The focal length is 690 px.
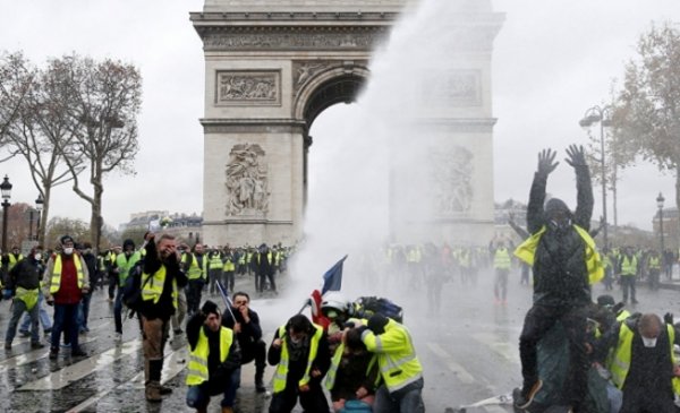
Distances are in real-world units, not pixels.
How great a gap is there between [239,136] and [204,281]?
63.8 feet

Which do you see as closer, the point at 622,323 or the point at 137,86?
the point at 622,323

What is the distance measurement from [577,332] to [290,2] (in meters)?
31.2

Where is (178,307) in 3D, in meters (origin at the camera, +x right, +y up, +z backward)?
(-2.65, -1.65, -11.30)

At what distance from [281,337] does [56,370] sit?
4.52 meters

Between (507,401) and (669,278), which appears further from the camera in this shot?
(669,278)

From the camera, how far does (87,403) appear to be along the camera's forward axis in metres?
6.93

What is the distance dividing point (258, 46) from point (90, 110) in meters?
9.63

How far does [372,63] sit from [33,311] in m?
24.2

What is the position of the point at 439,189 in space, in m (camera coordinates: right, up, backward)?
(4.62, 0.79, -32.16)

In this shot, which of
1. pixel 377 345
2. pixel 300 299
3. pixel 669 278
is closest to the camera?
pixel 377 345

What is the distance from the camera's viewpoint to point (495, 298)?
17.4m

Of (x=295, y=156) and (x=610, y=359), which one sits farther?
(x=295, y=156)

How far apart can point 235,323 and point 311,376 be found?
1.35 metres

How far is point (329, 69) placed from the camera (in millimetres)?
34219

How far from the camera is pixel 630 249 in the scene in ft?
63.9

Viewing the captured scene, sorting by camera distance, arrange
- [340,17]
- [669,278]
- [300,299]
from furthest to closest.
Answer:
[340,17] > [669,278] > [300,299]

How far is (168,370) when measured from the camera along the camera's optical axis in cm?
873

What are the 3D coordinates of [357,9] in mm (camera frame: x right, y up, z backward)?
(868, 9741, -34094)

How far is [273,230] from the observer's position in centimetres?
3247

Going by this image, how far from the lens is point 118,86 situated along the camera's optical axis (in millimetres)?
36781

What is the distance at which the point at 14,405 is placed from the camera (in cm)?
690

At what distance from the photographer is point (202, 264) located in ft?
49.0
